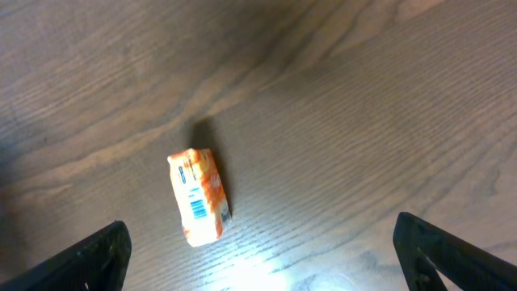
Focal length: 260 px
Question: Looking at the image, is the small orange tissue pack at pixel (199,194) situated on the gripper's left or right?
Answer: left

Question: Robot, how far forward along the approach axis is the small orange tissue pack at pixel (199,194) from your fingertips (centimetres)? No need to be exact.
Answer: 10

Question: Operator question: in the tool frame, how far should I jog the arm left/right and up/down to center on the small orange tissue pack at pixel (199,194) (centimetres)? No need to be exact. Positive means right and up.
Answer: (-4, -5)

